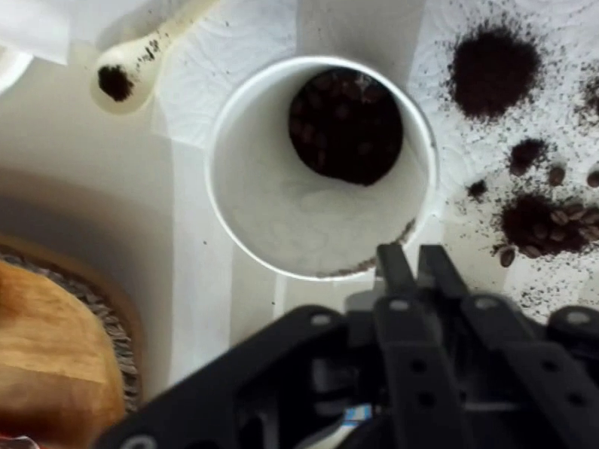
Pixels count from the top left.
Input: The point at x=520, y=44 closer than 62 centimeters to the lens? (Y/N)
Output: Y
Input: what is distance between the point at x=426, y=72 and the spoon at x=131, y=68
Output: 16.6 centimeters
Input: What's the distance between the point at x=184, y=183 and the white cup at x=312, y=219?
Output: 11.4 centimeters
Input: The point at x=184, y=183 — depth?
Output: 34.3 centimeters
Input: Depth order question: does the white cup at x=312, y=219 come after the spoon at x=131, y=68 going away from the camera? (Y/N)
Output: N
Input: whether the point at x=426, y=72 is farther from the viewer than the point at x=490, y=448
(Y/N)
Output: Y
